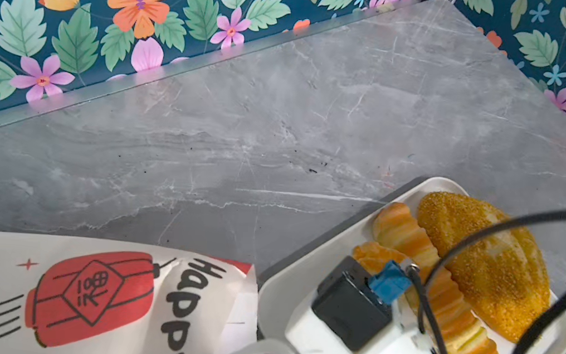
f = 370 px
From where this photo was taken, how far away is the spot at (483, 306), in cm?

Approximately 37.5cm.

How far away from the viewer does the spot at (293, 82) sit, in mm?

Approximately 525mm.

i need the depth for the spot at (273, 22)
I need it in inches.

Approximately 22.8in.

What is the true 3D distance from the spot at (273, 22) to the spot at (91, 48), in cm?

Approximately 25.8cm.

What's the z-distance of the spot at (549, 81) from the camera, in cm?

Approximately 68.7cm.

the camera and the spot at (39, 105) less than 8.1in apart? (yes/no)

No.

